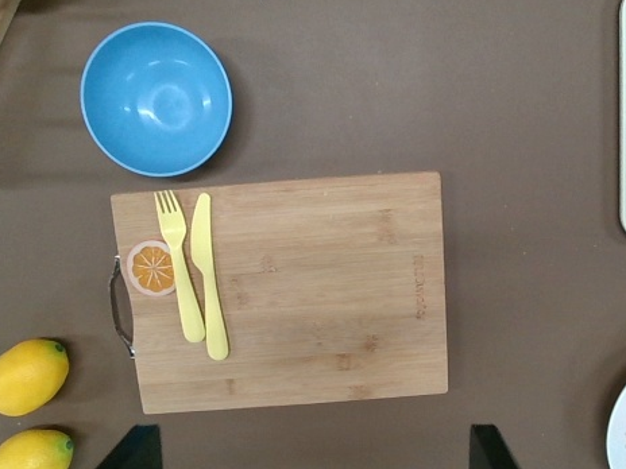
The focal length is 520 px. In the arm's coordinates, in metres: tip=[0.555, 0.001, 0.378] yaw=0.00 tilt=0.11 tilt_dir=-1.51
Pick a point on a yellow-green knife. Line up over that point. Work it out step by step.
Yellow-green knife: at (203, 233)
Going straight down, the gripper lands at: (336, 226)
Error right in the image: about -0.134 m
Error up in the image: about -0.004 m
Image right, in the arm's axes = (cos(yaw), sin(yaw)) = (cos(0.00), sin(0.00)) = (1.000, 0.000)
Image up, in the arm's axes = (-sin(yaw), cos(yaw)) = (0.000, 1.000)
Move = error right * image right + error up * image up = -0.134 * (1.000, 0.000) + (-0.004) * (0.000, 1.000) = (-0.134, -0.004) m
Target = tip + move = (0.555, 0.001) + (-0.134, -0.004) = (0.421, -0.003) m
Length of the move = sqrt((-0.134)^2 + (-0.004)^2) = 0.134 m
Lined up already (within 0.02 m)? 0.134 >= 0.02, so no
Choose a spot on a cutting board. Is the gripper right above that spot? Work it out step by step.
Cutting board: at (332, 263)
Going straight down, the gripper lands at: (336, 226)
Error right in the image: about -0.005 m
Error up in the image: about -0.038 m
Image right, in the arm's axes = (cos(yaw), sin(yaw)) = (cos(0.00), sin(0.00)) = (1.000, 0.000)
Image up, in the arm's axes = (-sin(yaw), cos(yaw)) = (0.000, 1.000)
Move = error right * image right + error up * image up = -0.005 * (1.000, 0.000) + (-0.038) * (0.000, 1.000) = (-0.005, -0.038) m
Target = tip + move = (0.555, 0.001) + (-0.005, -0.038) = (0.550, -0.037) m
Length of the move = sqrt((-0.005)^2 + (-0.038)^2) = 0.038 m
Lined up (within 0.02 m)? 0.038 >= 0.02, so no
